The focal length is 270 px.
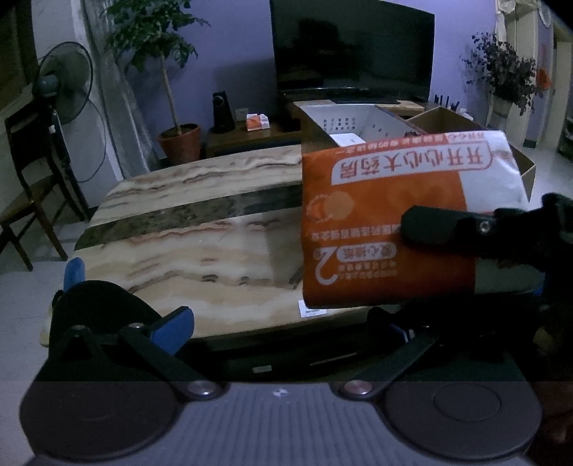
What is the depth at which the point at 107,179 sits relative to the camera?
4.195 ft

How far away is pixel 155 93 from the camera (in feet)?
4.488

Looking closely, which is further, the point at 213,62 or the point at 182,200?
the point at 213,62

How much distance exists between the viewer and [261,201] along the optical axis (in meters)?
0.667

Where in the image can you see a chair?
(29, 186)

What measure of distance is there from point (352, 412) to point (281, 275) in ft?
1.430

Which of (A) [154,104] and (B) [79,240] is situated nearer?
(B) [79,240]

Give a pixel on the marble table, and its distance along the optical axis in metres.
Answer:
(201, 229), 0.602 metres

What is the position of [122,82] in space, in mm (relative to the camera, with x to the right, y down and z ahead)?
(-858, -901, 1048)

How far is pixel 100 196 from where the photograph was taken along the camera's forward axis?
1.331 m

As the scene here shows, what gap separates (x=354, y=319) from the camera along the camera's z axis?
434mm

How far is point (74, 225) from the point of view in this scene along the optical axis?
4.788ft

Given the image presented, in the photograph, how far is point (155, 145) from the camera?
1497mm

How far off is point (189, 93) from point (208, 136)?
1.156 ft

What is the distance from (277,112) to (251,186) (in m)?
1.188

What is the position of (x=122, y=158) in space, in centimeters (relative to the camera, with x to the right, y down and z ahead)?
(-92.6, -53.1, 130.5)

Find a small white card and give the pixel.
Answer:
[309, 312]

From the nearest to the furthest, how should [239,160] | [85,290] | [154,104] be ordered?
[85,290] < [239,160] < [154,104]

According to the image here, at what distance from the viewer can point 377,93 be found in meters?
1.445

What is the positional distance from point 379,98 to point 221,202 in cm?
142.6
